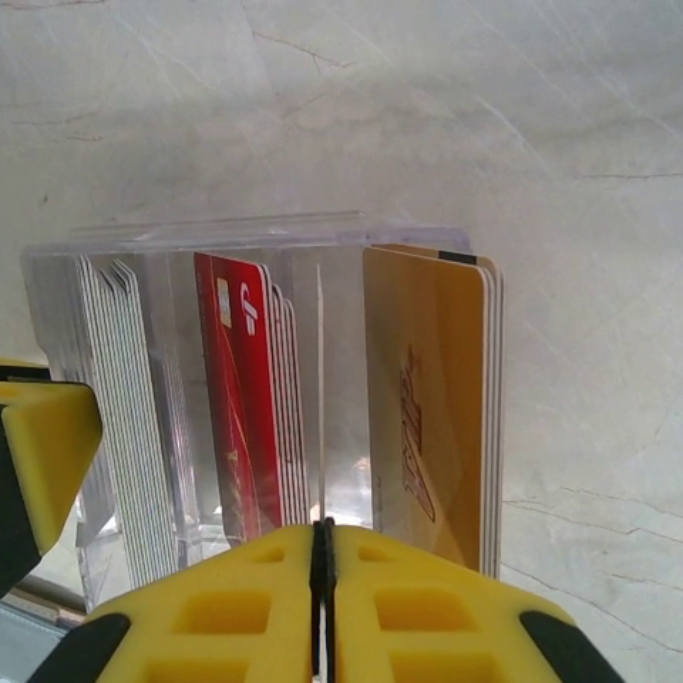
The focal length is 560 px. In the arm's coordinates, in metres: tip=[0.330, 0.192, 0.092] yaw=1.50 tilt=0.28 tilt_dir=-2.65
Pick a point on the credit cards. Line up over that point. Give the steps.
Credit cards: pixel (238, 384)
Spot straight below the gripper: (361, 401)
Gap right in the picture ≈ -0.024 m
Gap up in the picture ≈ 0.018 m
Picture right, in the arm's axes = (cos(yaw), sin(yaw)) = (cos(1.50), sin(1.50)) = (0.071, 0.997)
Picture up, in the arm's axes = (-sin(yaw), cos(yaw)) = (-0.997, 0.071)
Move = gap right × picture right + gap up × picture up = -0.024 × (0.071, 0.997) + 0.018 × (-0.997, 0.071) = (-0.020, -0.023) m
Goal = tip + move = (0.330, 0.192) + (-0.020, -0.023) = (0.310, 0.169) m
Length of the move = √((-0.020)² + (-0.023)²) = 0.030 m
Lined up already (within 0.02 m)? 0.030 ≥ 0.02, so no
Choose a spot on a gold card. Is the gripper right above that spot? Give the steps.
Gold card: pixel (427, 399)
Spot straight below the gripper: (361, 401)
Gap right in the picture ≈ 0.018 m
Gap up in the picture ≈ 0.021 m
Picture right, in the arm's axes = (cos(yaw), sin(yaw)) = (cos(1.50), sin(1.50)) = (0.071, 0.997)
Picture up, in the arm's axes = (-sin(yaw), cos(yaw)) = (-0.997, 0.071)
Move = gap right × picture right + gap up × picture up = 0.018 × (0.071, 0.997) + 0.021 × (-0.997, 0.071) = (-0.020, 0.019) m
Goal = tip + move = (0.330, 0.192) + (-0.020, 0.019) = (0.310, 0.211) m
Length of the move = √((-0.020)² + 0.019²) = 0.028 m
Lined up (within 0.02 m)? 0.028 ≥ 0.02, so no
